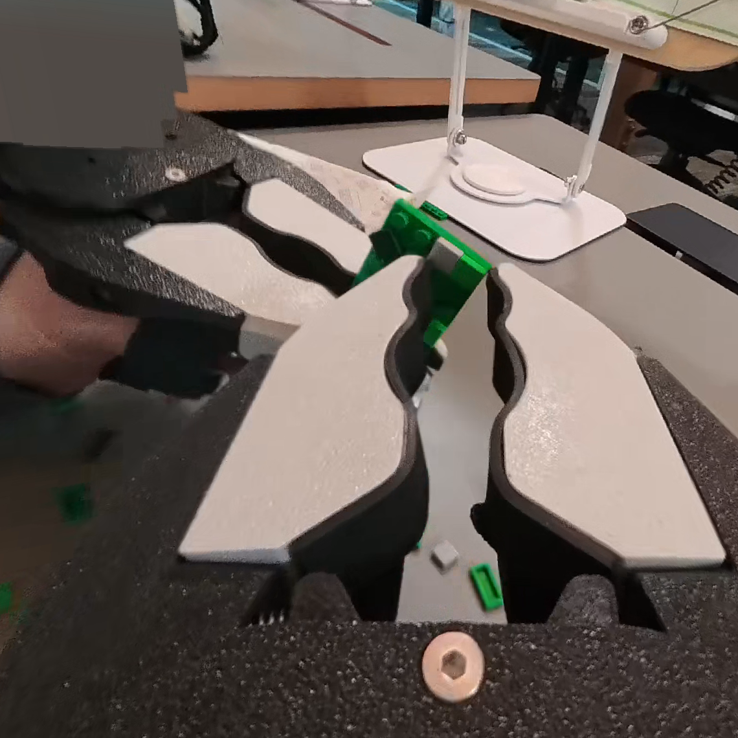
Query: Depth reading at the black office chair at (704, 116)?
(A) 1.803 m
(B) 3.004 m
Result: A
Query: Depth reading at the surface at (321, 498)?
(A) 0.074 m
(B) 0.129 m
Result: A
Query: Depth reading at the surface at (462, 613)?
(A) 0.200 m
(B) 0.953 m
(C) 0.092 m
(D) 0.437 m
Result: A
Query: Depth reading at the surface at (428, 21)?
(A) 2.783 m
(B) 1.833 m
Result: A
Query: Depth reading at the surface at (53, 458)?
(A) 0.144 m
(B) 0.242 m
(C) 0.407 m
(D) 0.684 m
Result: B
Query: Depth reading at the surface at (597, 119)?
(A) 0.273 m
(B) 0.383 m
Result: B
Query: Which is nearer to us in this shot, the surface at (654, 228) or the surface at (349, 285)?
(A) the surface at (654, 228)
(B) the surface at (349, 285)
Result: B
